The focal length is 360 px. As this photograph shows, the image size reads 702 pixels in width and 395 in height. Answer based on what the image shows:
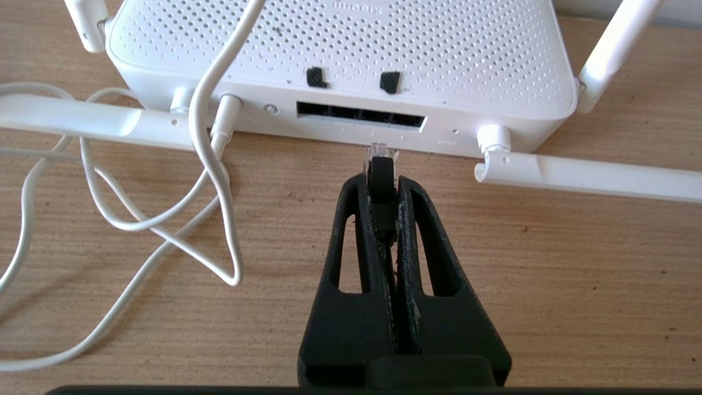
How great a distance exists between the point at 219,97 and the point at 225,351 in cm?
10.1

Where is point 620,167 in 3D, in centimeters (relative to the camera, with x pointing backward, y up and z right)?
(-15.3, 1.5, 11.7)

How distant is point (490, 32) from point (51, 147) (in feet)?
0.673

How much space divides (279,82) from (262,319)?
93 millimetres

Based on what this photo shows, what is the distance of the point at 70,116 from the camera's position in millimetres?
136

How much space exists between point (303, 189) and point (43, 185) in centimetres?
11.0

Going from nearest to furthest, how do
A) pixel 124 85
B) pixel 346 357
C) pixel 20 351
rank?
pixel 346 357
pixel 20 351
pixel 124 85

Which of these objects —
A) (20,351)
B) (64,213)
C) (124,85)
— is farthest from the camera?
(124,85)

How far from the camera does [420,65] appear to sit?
0.152m

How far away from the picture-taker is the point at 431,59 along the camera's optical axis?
15.4cm

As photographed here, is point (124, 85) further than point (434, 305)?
Yes

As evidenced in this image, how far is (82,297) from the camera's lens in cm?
13.4

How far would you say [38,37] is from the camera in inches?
7.40

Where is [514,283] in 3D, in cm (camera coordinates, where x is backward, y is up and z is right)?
(-15.1, -3.4, 6.9)

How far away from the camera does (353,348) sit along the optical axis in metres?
0.070

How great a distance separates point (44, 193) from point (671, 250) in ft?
0.911

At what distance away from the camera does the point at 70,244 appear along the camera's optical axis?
0.467ft

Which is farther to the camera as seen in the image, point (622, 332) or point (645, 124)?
point (645, 124)

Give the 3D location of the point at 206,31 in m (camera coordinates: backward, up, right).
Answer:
(-0.151, 0.073, -0.061)

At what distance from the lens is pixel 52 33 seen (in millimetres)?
190

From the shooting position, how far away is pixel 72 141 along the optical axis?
0.529ft

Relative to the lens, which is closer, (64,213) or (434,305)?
(434,305)

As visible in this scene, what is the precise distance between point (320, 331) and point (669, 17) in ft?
0.998
